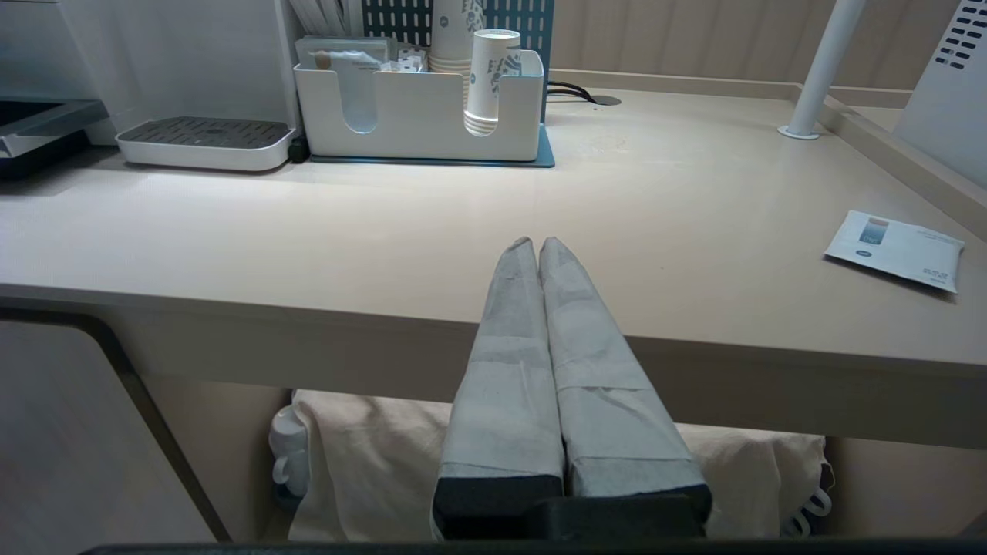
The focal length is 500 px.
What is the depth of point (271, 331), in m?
0.402
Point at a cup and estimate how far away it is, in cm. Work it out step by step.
Location: (495, 64)
Endpoints: (490, 118), (499, 29)
Apparent span = sqrt((499 - 490)^2 + (118 - 29)^2) = 89 px
Actual span ≈ 9.6 cm
Distance from the camera = focal length * actual span / apparent span = 500 * 9.6 / 89 = 53.9 cm
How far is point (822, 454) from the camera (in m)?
0.663
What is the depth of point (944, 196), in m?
0.553
